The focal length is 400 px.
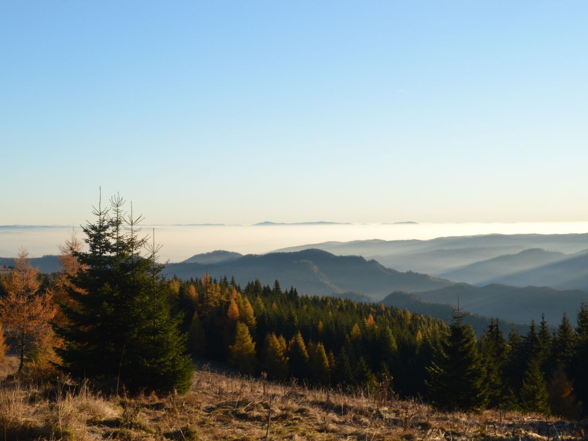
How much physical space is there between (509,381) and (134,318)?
45.7 meters

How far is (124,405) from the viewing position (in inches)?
447

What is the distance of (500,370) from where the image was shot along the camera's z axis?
41988 millimetres

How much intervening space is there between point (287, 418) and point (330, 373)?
182 feet

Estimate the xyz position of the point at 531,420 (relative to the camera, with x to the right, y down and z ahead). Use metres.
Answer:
(8.50, 7.15, 13.94)

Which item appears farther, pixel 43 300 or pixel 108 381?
pixel 43 300

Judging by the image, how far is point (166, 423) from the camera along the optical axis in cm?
911

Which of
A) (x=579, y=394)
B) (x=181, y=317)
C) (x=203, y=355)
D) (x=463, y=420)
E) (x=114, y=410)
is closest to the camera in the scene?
(x=114, y=410)

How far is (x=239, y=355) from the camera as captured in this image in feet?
192

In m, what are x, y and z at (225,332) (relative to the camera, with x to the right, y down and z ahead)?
(-11.50, 18.93, 66.56)

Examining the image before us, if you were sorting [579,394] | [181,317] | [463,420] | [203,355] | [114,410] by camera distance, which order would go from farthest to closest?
1. [203,355]
2. [579,394]
3. [181,317]
4. [463,420]
5. [114,410]

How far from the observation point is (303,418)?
10.7 meters

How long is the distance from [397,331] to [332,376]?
1938cm

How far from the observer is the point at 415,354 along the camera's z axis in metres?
65.7

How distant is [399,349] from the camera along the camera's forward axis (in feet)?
230

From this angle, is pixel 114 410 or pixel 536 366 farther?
pixel 536 366

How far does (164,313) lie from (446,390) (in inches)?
729

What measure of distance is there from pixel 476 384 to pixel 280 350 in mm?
39724

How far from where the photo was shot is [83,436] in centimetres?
727

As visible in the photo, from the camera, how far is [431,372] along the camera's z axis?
2534 cm

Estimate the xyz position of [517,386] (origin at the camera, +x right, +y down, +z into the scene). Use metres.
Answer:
(26.72, 19.84, 46.69)

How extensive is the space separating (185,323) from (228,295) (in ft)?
30.6
